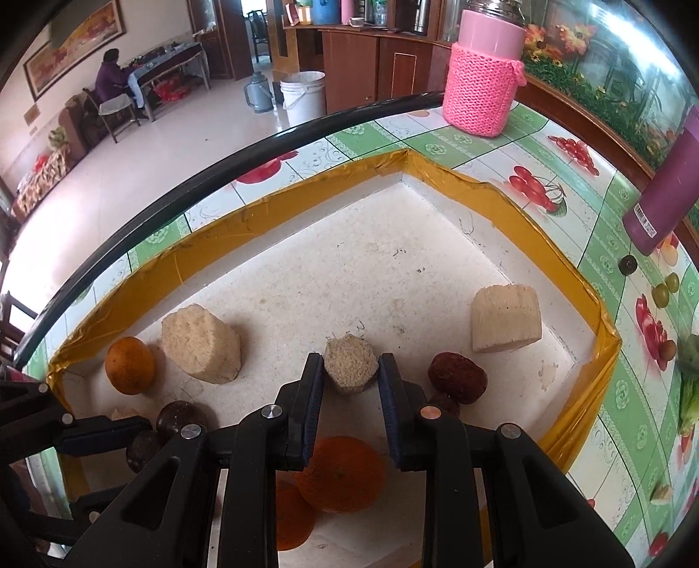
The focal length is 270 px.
What's the z-distance of the small tan hexagonal chunk @ [351, 365] from the camera? Report lengths in inches.
=> roughly 4.4 inches
What's the z-distance of point [536, 369] from the camera? Report lengths in inches.
=> roughly 4.8 inches
What's the z-distance of point [531, 390] from the camera? Report lengths in inches.
=> roughly 4.6 inches
What's the z-distance of point [244, 152] from the camera? Report lengths in inches.
=> roughly 8.0 inches
What's the z-distance of point [400, 122] from the camera? Report lengths in inches.
=> roughly 9.4 inches
What's the z-distance of point [308, 340] from the camera? Report lengths in inches.
=> roughly 5.3 inches
